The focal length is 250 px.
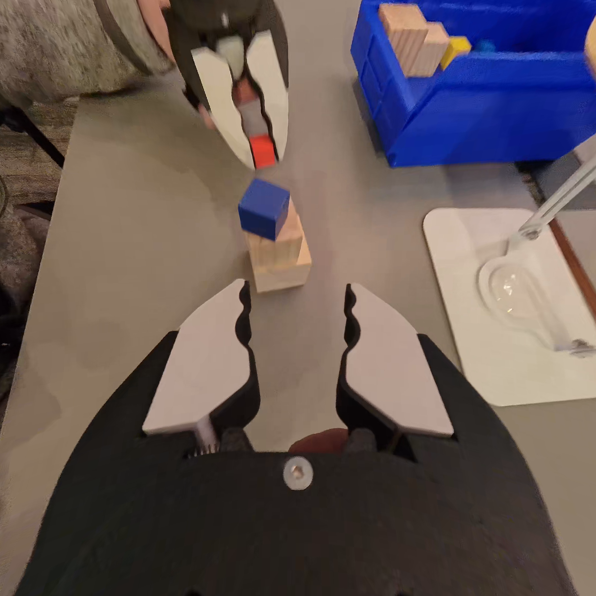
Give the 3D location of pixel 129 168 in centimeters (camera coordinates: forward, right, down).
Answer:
(28.9, -19.4, -15.0)

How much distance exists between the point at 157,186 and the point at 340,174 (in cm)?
21.9

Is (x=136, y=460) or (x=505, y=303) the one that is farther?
(x=505, y=303)

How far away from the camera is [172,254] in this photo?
259 millimetres

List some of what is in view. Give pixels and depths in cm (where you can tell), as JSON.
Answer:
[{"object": "red cube", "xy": [263, 151], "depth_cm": 24.2}, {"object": "large plain wooden cube", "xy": [280, 275], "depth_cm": 22.8}, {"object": "yellow cube", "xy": [454, 51]}, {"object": "blue cube", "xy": [263, 209], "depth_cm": 15.2}, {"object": "blue bin", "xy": [483, 113], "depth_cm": 26.5}, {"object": "smaller plain wooden cube", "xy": [274, 251], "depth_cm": 18.7}]

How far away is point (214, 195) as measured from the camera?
0.948 feet

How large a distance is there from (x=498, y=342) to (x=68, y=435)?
399mm

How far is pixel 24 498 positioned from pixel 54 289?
0.166 metres

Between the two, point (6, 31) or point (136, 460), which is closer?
point (136, 460)

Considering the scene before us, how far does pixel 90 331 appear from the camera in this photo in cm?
22.6

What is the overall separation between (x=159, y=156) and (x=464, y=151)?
380 millimetres

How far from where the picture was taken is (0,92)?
10.84 inches

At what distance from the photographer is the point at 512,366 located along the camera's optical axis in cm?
25.1

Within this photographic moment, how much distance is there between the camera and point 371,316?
10.1 cm

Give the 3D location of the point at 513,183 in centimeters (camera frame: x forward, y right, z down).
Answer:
(34.4, 29.7, -15.8)

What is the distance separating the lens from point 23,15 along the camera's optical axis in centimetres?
23.0

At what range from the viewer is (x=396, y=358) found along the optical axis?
3.22 inches

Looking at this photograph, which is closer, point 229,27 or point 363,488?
point 363,488
